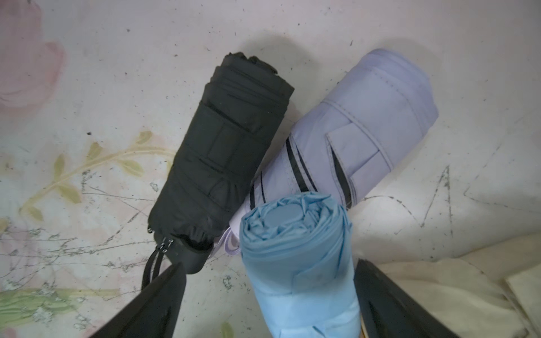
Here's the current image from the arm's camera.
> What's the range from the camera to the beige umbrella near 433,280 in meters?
0.12 m
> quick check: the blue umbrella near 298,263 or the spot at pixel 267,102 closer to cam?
The blue umbrella near 298,263
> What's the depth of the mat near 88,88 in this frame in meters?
0.18 m
